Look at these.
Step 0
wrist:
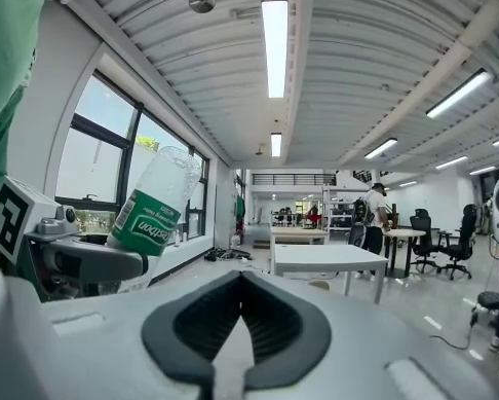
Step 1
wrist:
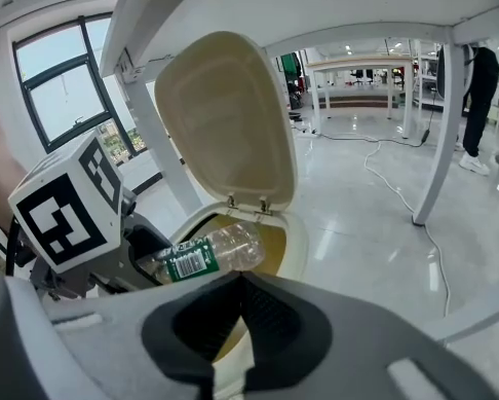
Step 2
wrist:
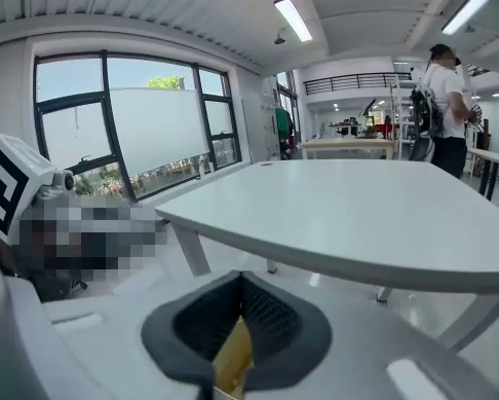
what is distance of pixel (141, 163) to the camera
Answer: 1.86 metres.
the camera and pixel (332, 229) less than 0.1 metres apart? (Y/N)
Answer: N.
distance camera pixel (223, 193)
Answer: 0.41 metres.
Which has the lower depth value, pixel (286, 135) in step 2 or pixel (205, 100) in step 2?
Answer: Pixel (205, 100) in step 2.
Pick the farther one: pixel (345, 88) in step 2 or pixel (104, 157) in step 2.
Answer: Pixel (345, 88) in step 2.
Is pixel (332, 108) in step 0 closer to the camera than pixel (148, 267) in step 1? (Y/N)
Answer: N.
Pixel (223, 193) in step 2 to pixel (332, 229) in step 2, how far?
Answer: 0.29 metres.
